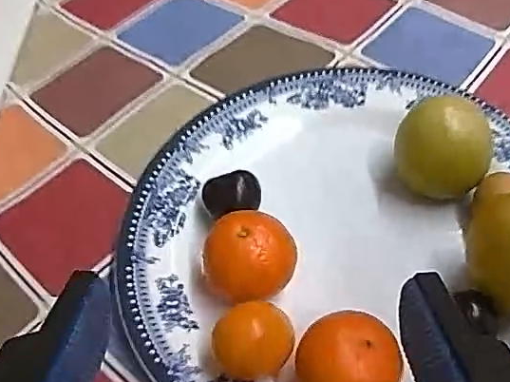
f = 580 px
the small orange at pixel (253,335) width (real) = 3 centimetres
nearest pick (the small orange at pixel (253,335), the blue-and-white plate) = the small orange
